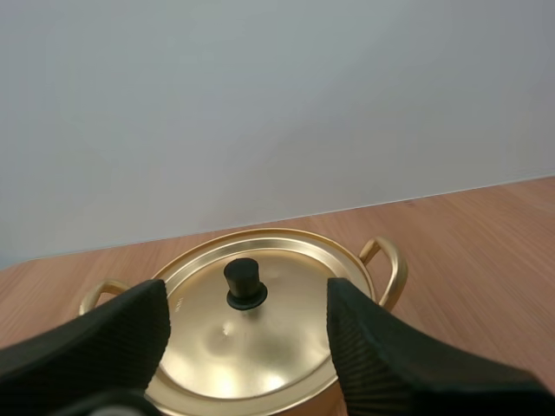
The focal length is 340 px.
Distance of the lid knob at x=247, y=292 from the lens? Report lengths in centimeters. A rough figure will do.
21cm.
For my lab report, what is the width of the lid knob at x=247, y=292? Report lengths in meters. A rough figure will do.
0.02m.
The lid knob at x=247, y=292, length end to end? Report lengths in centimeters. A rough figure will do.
3cm.
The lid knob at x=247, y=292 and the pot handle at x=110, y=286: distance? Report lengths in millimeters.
100mm.
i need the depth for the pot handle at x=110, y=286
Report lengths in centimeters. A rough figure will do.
23cm.
